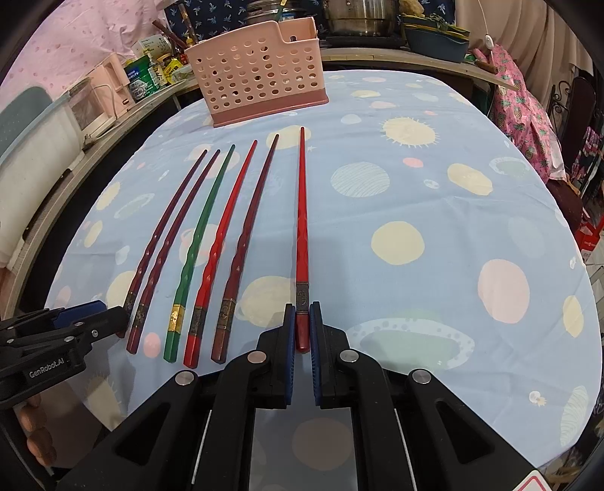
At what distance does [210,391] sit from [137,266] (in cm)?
16.9

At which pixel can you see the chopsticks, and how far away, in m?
(302, 252), 0.151 m

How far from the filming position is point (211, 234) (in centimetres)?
17.9

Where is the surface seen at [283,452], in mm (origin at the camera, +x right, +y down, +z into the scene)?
(-10, 101, 87)

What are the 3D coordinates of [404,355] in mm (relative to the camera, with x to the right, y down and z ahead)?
(52, 53, 106)

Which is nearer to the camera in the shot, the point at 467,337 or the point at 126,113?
the point at 467,337

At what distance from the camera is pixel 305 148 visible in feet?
0.74

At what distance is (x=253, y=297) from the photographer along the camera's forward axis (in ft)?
0.47

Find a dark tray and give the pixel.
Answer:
(434,37)

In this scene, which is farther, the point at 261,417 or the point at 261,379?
the point at 261,417

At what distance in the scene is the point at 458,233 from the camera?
0.454ft

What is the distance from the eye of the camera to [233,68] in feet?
0.78

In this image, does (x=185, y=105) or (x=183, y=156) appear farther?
(x=185, y=105)

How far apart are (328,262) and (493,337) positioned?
11.6cm

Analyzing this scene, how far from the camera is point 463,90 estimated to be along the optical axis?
0.51 m

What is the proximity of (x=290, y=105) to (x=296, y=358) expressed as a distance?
328 millimetres

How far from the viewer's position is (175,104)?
564 mm

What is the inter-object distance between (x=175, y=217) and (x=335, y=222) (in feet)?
0.50

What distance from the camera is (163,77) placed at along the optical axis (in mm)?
679
